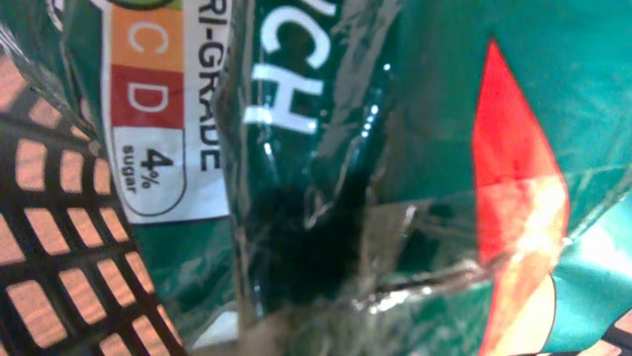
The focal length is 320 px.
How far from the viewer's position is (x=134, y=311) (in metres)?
0.161

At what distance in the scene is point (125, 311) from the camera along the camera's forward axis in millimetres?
156

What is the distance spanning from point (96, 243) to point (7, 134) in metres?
0.062

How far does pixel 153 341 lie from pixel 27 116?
121mm

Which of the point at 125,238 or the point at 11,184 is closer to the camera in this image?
the point at 11,184

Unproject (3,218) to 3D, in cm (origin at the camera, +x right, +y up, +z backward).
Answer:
(-12.6, -1.6, -12.7)

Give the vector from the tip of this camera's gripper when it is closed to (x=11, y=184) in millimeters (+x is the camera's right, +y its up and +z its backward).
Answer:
(-130, 31, -40)

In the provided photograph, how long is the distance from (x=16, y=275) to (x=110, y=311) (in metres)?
0.042

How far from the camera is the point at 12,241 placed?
12.6 cm

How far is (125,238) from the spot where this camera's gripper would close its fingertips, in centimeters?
14.3

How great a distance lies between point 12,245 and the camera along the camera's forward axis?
125mm

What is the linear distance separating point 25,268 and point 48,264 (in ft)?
0.034

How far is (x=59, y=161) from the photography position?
0.160 metres

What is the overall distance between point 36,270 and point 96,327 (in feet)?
0.112

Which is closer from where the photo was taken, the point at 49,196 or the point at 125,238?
the point at 49,196

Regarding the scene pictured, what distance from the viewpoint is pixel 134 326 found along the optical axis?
155 millimetres

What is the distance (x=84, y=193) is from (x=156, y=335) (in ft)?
0.278

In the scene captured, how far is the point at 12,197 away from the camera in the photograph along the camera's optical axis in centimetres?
13.4

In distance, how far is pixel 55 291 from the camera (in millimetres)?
131

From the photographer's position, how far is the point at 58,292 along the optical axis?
0.131 meters

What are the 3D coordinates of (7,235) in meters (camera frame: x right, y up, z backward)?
(-0.123, -0.023, -0.125)

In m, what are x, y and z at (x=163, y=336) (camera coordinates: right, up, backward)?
(-0.081, -0.082, -0.166)
